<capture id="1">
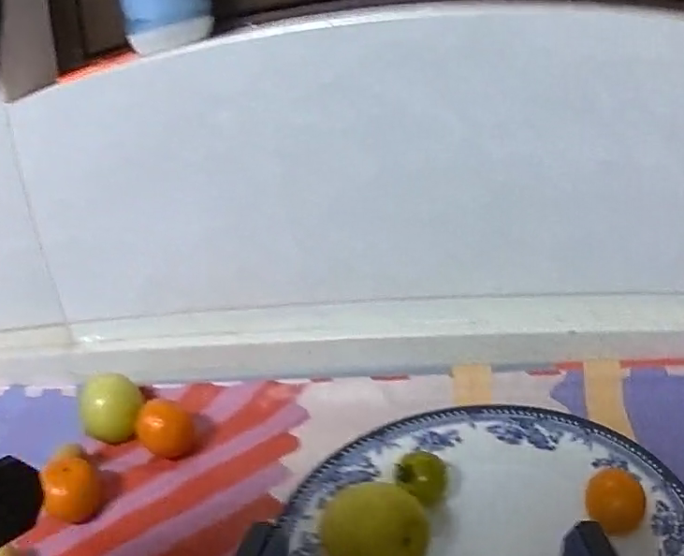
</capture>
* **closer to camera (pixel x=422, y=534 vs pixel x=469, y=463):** pixel x=422, y=534
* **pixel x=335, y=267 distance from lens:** 0.379 metres
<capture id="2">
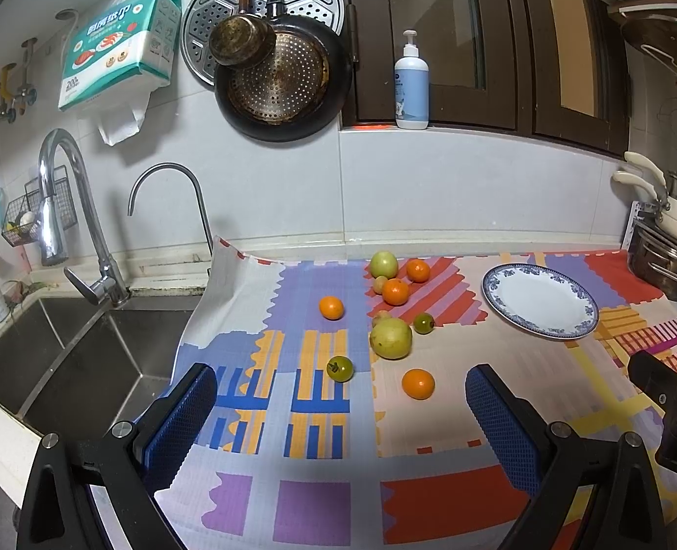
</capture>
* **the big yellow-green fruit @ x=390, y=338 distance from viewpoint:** 0.327 metres
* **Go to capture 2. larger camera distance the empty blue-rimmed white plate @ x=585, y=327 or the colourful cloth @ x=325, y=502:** the empty blue-rimmed white plate
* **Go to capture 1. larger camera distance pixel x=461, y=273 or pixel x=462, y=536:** pixel x=461, y=273
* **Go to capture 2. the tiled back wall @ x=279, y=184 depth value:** 0.508 metres
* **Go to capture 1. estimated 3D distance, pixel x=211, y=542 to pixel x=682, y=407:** 0.295 metres
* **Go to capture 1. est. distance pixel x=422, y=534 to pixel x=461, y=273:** 0.180 metres
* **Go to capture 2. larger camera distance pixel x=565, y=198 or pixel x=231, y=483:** pixel x=565, y=198
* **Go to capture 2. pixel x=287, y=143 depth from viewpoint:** 0.471 metres
